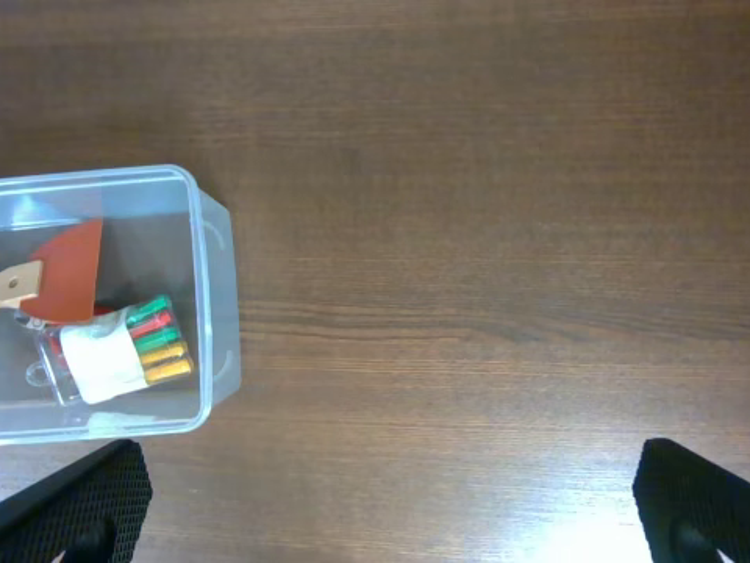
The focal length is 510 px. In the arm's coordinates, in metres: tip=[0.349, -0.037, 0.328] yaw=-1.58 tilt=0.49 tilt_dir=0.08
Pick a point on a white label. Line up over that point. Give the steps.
White label: at (99, 351)
Spot straight below the gripper: (406, 345)
Offset right in the picture ≈ -0.243 m
Offset up in the picture ≈ -0.003 m
Picture right, in the arm's axes = (cos(yaw), sin(yaw)) = (cos(-1.58), sin(-1.58)) = (-0.009, -1.000)
Picture up, in the arm's axes = (-sin(yaw), cos(yaw)) = (1.000, -0.009)
Move = offset right × picture right + offset up × picture up = -0.243 × (-0.009, -1.000) + (-0.003) × (1.000, -0.009) = (-0.001, 0.243) m
Target = tip + move = (0.349, -0.037) + (-0.001, 0.243) = (0.348, 0.206) m
Length of the move = √((-0.001)² + 0.243²) = 0.243 m
Lined up already (within 0.02 m)? 0.243 ≥ 0.02, so no
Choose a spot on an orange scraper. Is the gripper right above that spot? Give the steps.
Orange scraper: at (47, 286)
Spot straight below the gripper: (406, 345)
Offset right in the picture ≈ -0.303 m
Offset up in the picture ≈ 0.048 m
Picture right, in the arm's axes = (cos(yaw), sin(yaw)) = (cos(-1.58), sin(-1.58)) = (-0.009, -1.000)
Picture up, in the arm's axes = (-sin(yaw), cos(yaw)) = (1.000, -0.009)
Move = offset right × picture right + offset up × picture up = -0.303 × (-0.009, -1.000) + 0.048 × (1.000, -0.009) = (0.051, 0.303) m
Target = tip + move = (0.349, -0.037) + (0.051, 0.303) = (0.400, 0.266) m
Length of the move = √(0.051² + 0.303²) = 0.307 m
Lined up (within 0.02 m)? 0.307 ≥ 0.02, so no
